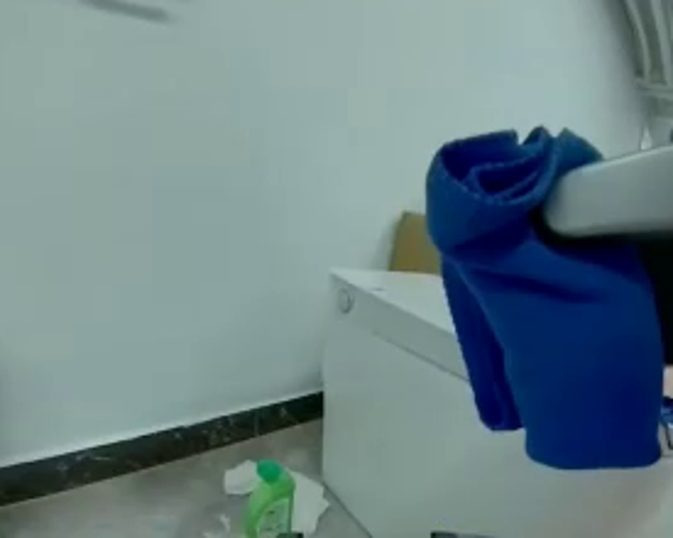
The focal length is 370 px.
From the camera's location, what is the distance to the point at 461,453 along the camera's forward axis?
447mm

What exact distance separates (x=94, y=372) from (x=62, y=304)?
0.487 feet

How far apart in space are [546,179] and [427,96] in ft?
3.576

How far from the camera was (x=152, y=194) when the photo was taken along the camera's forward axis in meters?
0.673

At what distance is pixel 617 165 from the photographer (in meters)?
0.104

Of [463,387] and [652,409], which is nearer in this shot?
[652,409]

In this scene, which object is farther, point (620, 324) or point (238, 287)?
point (238, 287)

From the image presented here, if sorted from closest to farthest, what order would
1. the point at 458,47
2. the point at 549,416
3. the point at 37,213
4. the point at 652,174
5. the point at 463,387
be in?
the point at 652,174
the point at 549,416
the point at 463,387
the point at 37,213
the point at 458,47

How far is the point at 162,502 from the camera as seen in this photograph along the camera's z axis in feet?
2.084

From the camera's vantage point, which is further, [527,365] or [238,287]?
[238,287]

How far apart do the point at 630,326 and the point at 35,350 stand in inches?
31.54

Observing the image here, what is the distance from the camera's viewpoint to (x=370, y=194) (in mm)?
1011

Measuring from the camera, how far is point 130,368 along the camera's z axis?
0.691m

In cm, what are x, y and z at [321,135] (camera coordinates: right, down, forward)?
(-3.6, -31.4, 87.8)

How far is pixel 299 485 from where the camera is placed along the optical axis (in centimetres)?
70.3

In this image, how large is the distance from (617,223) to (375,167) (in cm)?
93.6

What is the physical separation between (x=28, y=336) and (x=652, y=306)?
0.804 m

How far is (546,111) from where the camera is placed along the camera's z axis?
1.577 meters

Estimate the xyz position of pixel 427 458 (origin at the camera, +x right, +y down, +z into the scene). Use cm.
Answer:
(13.5, 28.4, 49.6)

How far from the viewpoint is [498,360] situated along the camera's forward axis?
0.148 meters

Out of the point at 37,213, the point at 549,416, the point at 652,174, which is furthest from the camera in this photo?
the point at 37,213

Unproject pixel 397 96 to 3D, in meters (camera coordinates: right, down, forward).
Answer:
(0.159, -0.477, 0.999)

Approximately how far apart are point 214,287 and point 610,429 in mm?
767
